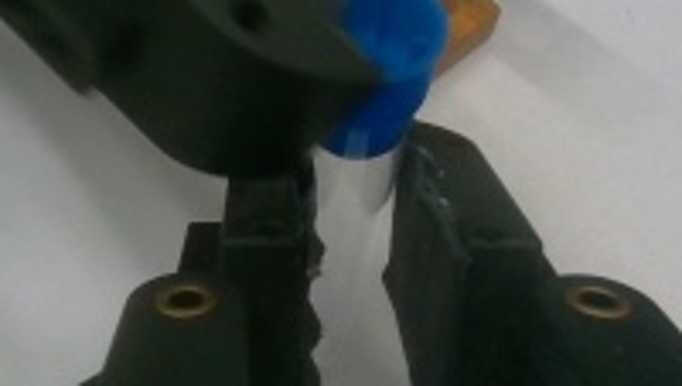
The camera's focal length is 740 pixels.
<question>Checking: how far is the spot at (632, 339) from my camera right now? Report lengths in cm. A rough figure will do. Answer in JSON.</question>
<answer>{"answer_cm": 7}</answer>
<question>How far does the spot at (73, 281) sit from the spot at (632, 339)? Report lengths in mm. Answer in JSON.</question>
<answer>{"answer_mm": 175}</answer>
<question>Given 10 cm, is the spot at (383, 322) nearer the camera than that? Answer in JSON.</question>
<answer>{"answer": false}</answer>
